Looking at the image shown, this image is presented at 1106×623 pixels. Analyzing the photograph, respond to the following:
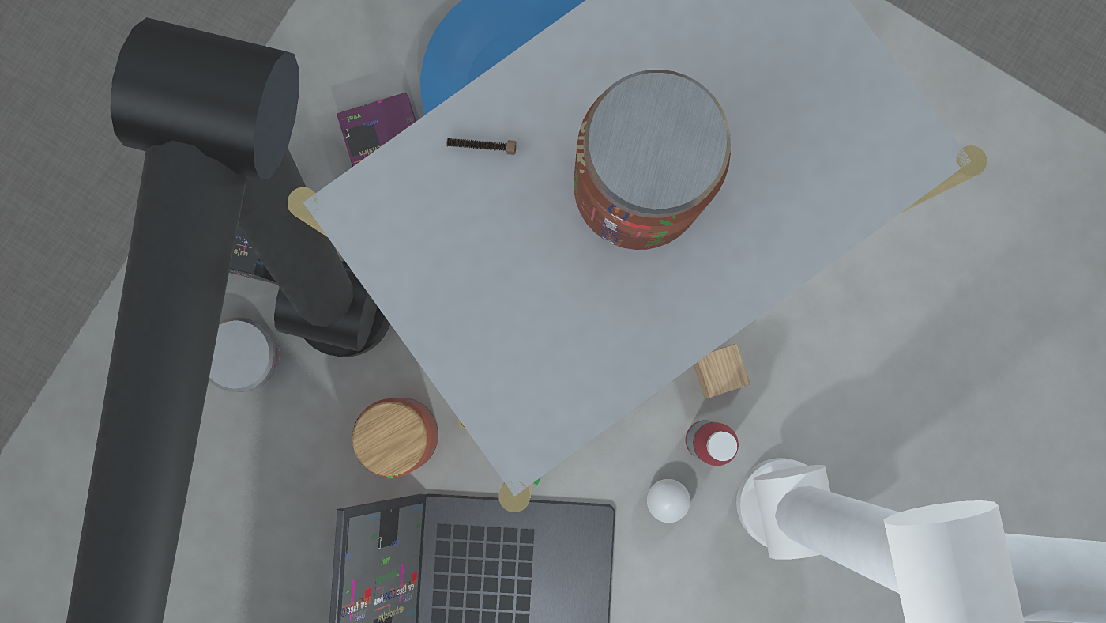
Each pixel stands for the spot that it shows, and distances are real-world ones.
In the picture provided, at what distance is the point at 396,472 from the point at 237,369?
23.2 cm

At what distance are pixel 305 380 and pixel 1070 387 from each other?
2.914 ft

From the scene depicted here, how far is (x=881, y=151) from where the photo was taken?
0.611 m

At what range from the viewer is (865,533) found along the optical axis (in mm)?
902

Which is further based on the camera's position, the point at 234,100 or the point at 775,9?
the point at 234,100

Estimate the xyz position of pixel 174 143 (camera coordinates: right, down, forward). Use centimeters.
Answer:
(-23.2, -10.3, 69.3)

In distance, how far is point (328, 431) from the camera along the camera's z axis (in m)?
1.308

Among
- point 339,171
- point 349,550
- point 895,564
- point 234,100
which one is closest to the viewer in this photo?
point 234,100

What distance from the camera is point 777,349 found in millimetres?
1314

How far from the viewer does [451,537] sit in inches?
50.72

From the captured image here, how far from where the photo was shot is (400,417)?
47.39 inches

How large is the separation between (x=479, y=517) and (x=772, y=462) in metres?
0.338

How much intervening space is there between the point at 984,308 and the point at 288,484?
2.736 feet

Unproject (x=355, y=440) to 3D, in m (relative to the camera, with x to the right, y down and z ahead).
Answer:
(-0.210, 0.138, 1.202)

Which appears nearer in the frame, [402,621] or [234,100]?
[234,100]

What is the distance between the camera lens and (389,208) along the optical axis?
609 mm

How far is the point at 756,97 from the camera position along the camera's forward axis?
613 millimetres
